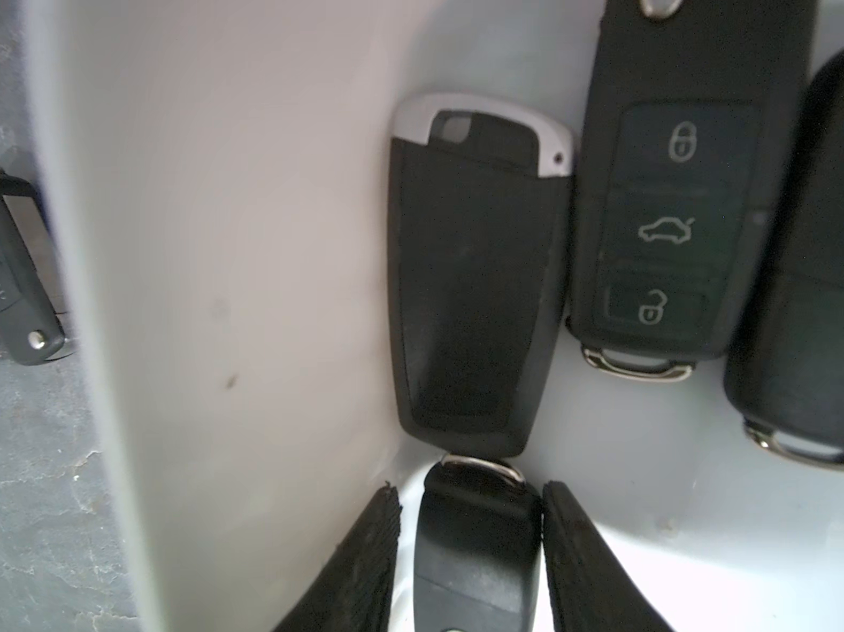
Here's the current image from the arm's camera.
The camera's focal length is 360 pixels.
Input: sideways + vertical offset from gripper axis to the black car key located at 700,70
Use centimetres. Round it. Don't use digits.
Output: four centimetres to the right and nine centimetres up
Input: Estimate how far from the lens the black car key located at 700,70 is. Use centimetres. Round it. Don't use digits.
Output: six centimetres
